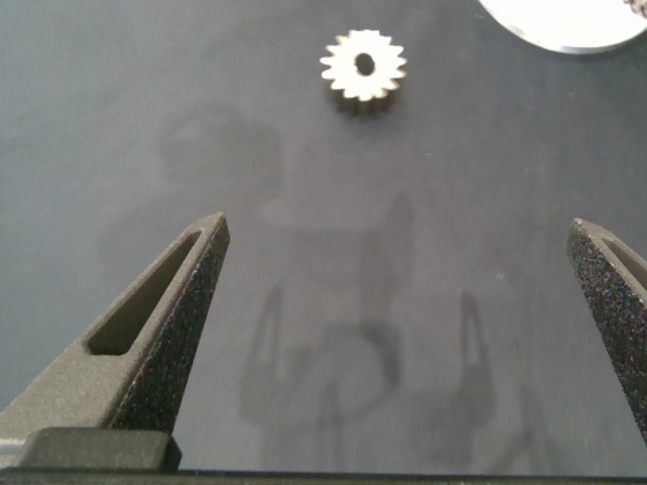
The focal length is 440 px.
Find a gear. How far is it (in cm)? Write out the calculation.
Location: (365, 61)
Edge pixels: (363, 30), (363, 112)
Size in the image = 112 - 30 = 82 px
True size ≈ 4.5 cm
Distance from the camera = focal length × true size / size in the image = 440 × 4.5 / 82 = 24.1 cm
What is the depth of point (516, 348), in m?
0.24
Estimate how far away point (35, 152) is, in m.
0.24
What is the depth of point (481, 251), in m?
0.25
